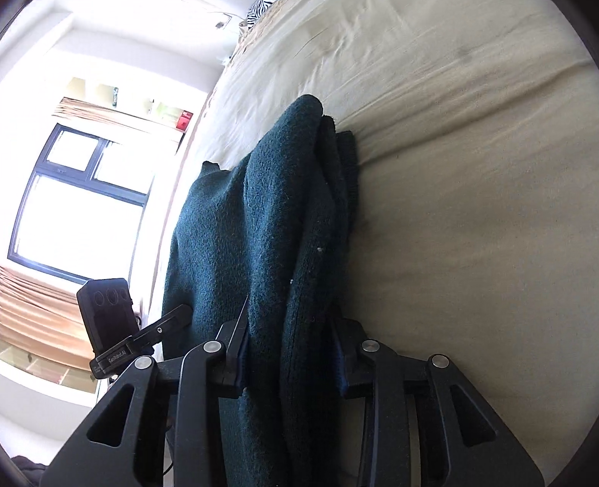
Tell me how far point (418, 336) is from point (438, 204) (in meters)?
0.062

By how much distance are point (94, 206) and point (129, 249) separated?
655 mm

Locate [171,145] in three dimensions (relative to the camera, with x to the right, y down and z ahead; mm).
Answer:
(-1392, -1062, 2144)

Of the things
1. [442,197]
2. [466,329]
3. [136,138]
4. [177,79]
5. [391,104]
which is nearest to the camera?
[466,329]

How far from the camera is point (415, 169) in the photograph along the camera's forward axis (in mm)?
110

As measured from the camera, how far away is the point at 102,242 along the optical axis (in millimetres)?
1879

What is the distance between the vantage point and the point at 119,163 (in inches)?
77.71

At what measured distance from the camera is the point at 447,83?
95 mm

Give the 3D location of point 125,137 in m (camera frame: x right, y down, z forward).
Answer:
(-1.883, -1.150, 1.853)

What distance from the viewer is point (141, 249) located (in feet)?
6.696

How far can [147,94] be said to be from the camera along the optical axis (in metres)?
1.574

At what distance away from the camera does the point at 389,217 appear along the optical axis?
118 millimetres

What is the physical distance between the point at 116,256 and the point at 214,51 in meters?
2.284

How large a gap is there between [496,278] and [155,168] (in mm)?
2925

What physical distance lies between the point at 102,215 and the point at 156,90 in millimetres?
1420

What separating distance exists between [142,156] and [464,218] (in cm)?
295.7

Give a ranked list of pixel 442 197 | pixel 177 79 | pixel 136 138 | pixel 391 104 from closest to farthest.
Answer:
pixel 442 197
pixel 391 104
pixel 177 79
pixel 136 138

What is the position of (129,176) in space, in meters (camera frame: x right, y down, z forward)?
(-1.901, -0.741, 2.067)

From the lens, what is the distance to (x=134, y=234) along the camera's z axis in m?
2.124

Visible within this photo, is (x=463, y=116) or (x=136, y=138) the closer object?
(x=463, y=116)

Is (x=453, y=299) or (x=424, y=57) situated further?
(x=424, y=57)

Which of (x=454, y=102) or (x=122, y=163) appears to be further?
(x=122, y=163)

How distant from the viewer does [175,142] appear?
2.163m
